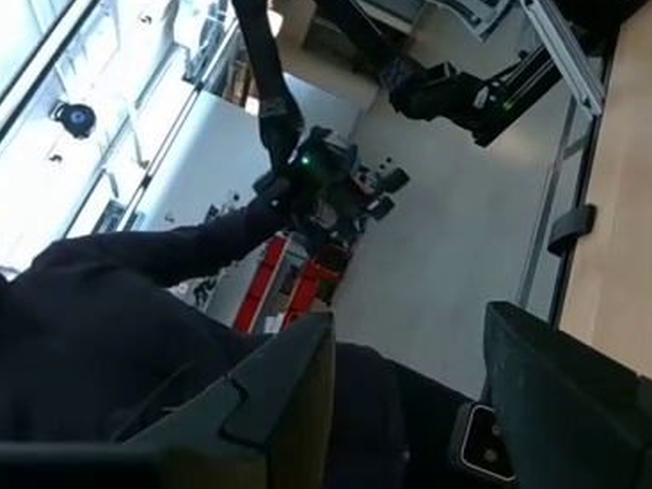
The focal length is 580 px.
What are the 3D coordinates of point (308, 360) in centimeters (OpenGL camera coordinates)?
(-0.2, -1.6, -7.9)

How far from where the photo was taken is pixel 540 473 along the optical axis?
81 mm

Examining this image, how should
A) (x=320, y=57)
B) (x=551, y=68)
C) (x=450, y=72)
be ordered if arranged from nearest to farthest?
(x=551, y=68)
(x=450, y=72)
(x=320, y=57)

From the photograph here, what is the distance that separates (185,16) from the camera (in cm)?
446.7

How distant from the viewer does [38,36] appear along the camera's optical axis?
11.207ft

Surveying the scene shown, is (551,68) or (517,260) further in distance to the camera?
(517,260)

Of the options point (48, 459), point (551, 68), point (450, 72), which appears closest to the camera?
point (48, 459)

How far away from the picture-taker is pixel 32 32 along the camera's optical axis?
3371 mm

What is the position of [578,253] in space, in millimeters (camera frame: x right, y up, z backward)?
(207, -7, -460)

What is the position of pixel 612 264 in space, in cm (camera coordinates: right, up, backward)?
(20.9, -1.4, -40.9)

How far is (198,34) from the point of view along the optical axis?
14.812 feet

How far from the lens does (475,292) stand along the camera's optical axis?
260.9cm

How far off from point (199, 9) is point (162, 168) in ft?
4.221

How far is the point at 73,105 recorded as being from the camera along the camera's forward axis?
149.29 inches

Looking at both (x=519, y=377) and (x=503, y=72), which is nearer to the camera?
(x=519, y=377)

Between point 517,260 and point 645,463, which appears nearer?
point 645,463

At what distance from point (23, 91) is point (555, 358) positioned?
3693 millimetres

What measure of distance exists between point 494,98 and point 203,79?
4.080 metres

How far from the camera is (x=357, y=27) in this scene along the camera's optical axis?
71.8 cm

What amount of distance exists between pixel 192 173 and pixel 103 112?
0.750m

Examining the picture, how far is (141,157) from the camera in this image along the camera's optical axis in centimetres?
441.0

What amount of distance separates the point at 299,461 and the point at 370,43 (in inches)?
28.05

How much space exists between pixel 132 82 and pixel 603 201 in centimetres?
429.7
